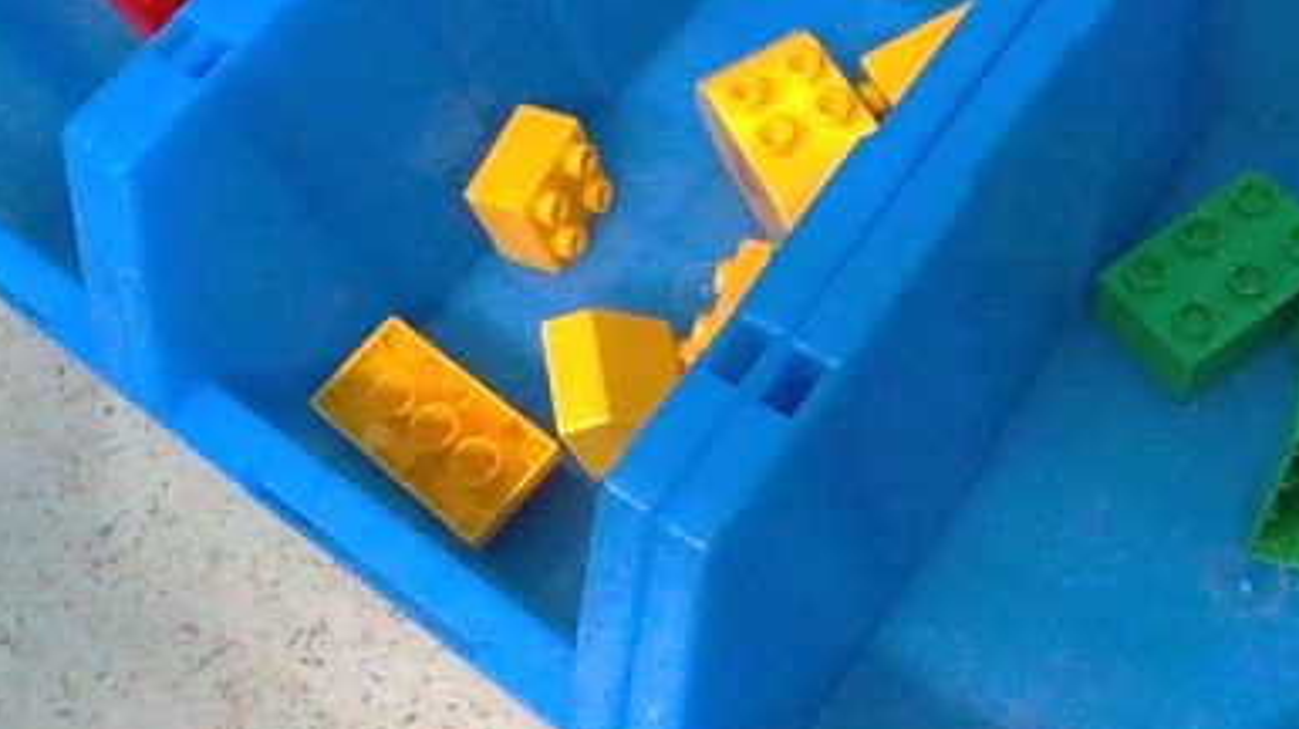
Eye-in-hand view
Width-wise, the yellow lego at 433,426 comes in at 3cm.
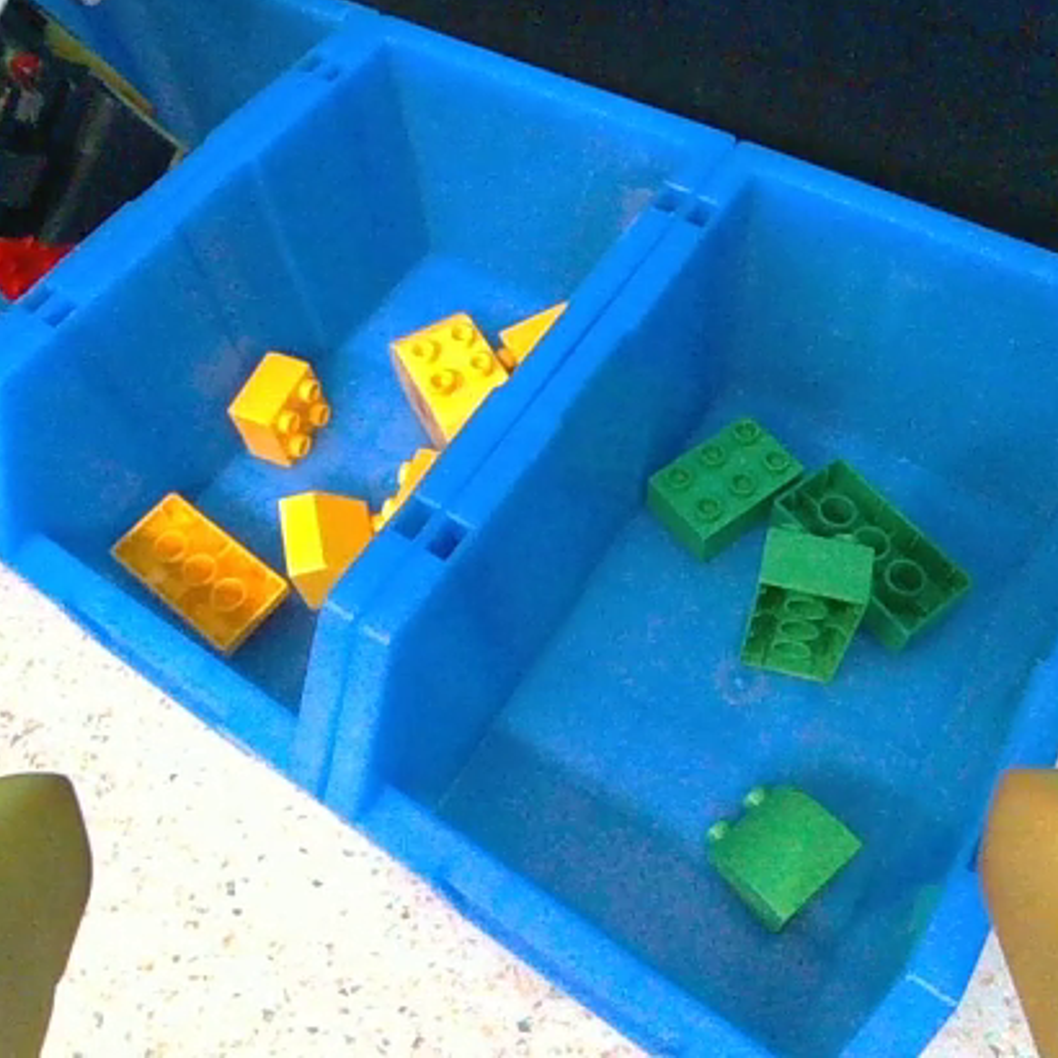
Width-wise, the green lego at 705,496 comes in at 3cm.
